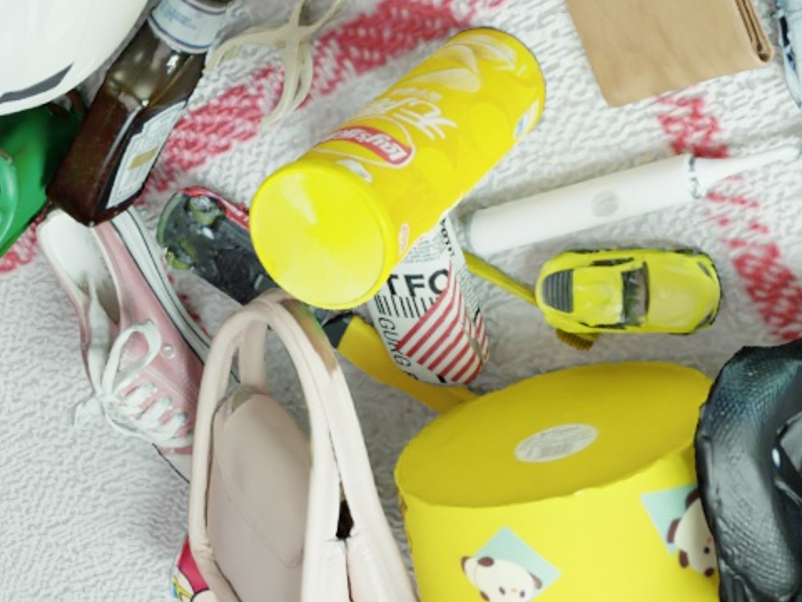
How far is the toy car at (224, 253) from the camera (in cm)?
94.6
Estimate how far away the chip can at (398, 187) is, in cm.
76.9
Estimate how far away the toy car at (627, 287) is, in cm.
85.5
